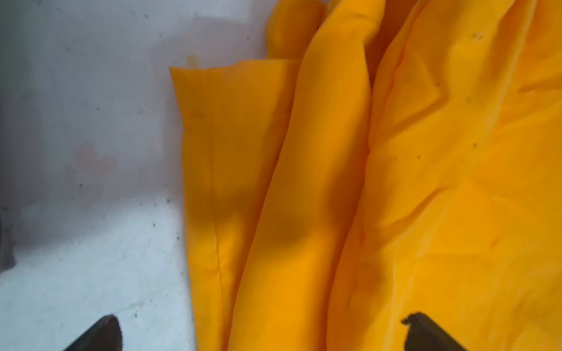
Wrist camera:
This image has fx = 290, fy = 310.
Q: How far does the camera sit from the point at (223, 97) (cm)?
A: Its depth is about 12.9 centimeters.
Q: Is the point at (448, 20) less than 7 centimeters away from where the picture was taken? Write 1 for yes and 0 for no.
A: 0
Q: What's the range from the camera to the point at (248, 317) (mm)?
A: Estimated at 128 millimeters.
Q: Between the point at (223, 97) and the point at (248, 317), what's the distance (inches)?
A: They're about 3.6 inches apart.
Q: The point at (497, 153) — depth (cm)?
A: About 15.2 centimeters.
